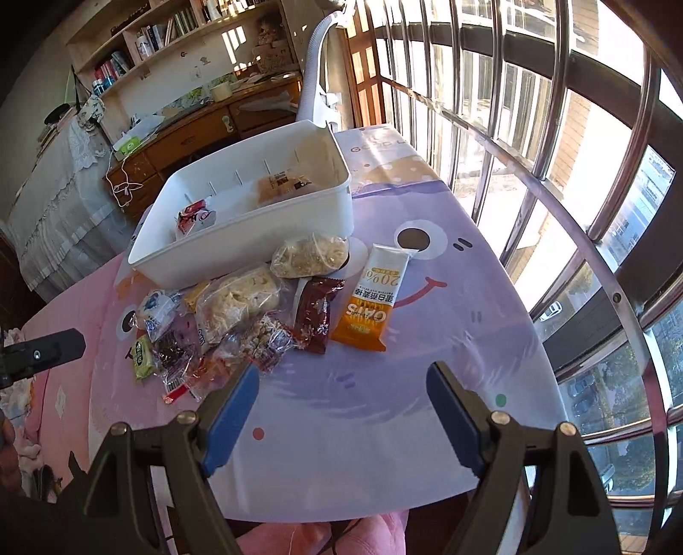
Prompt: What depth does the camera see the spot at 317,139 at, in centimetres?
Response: 40.4 cm

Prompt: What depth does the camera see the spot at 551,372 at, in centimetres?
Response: 18.9 cm

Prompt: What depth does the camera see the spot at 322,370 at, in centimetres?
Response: 23.9 cm

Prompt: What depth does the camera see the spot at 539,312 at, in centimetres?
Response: 32.1 cm

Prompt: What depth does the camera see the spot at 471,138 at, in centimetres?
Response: 37.9 cm

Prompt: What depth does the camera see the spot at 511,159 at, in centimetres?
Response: 28.2 cm

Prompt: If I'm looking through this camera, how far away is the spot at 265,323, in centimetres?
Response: 23.9 cm

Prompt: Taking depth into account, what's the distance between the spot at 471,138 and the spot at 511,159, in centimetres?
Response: 13.6 cm

